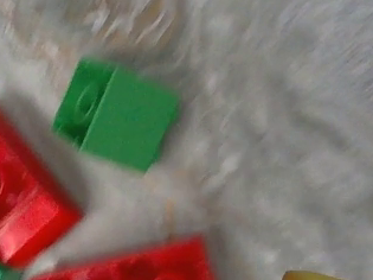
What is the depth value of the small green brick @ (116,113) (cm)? 15.5 centimetres
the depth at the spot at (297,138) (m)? 0.176 metres
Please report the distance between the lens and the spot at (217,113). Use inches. 7.1 inches
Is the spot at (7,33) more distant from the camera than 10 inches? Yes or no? No
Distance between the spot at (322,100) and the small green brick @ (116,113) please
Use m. 0.075 metres
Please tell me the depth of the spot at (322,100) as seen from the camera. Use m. 0.175 metres
